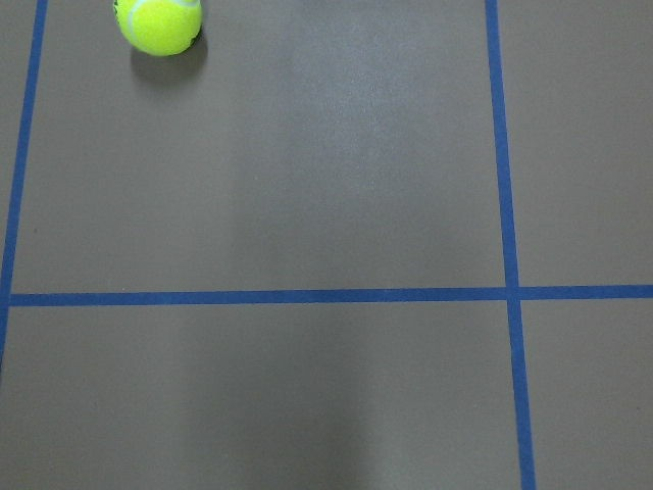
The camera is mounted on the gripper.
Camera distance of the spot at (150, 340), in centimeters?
Roughly 36.8 cm from the viewpoint.
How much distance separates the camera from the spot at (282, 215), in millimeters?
376 mm, roughly.
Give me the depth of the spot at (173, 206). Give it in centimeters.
Roughly 38.3 cm from the viewpoint.
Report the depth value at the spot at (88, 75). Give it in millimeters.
I'd estimate 407 mm.
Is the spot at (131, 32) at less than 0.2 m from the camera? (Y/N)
N
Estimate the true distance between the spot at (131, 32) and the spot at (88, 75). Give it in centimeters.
roughly 6.9 cm
